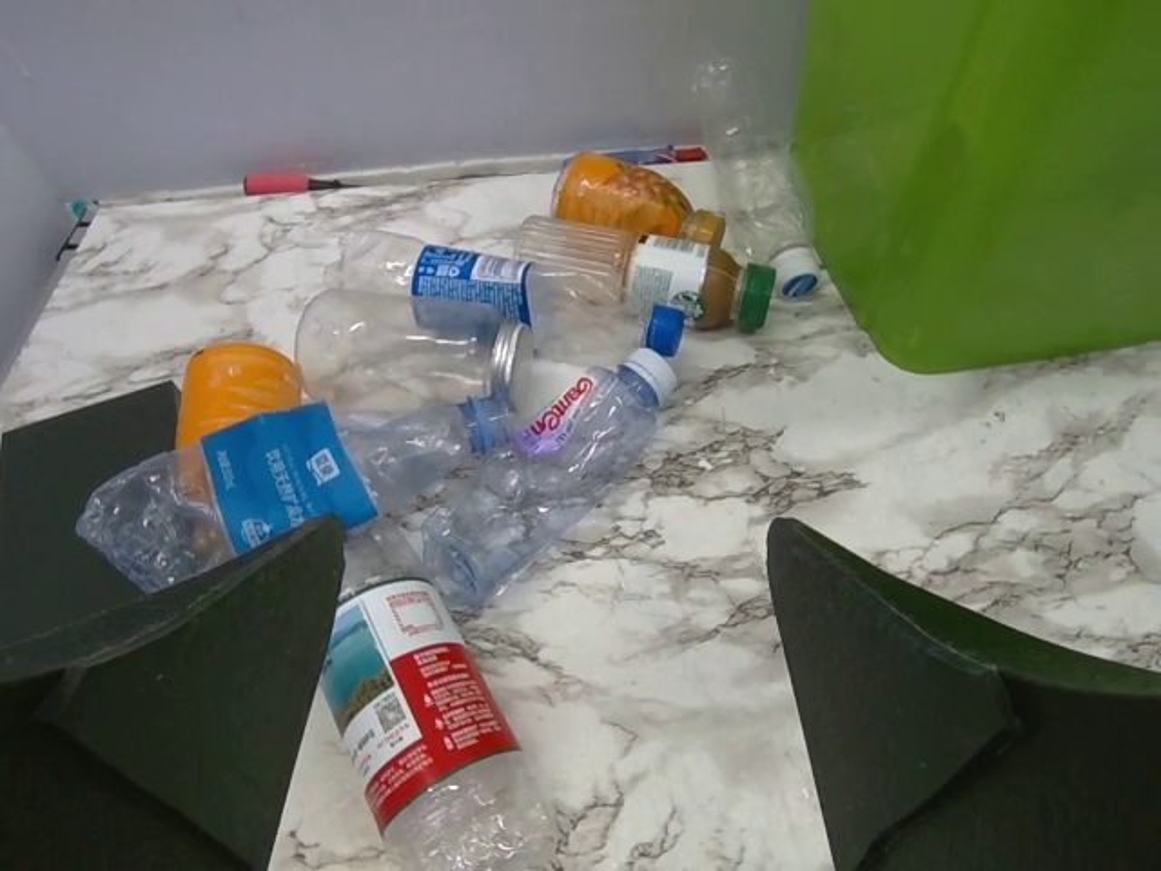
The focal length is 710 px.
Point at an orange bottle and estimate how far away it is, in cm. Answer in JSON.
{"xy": [606, 191], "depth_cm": 48.3}
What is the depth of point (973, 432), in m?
0.424
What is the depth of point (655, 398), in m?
0.414
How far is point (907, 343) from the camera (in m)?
0.439
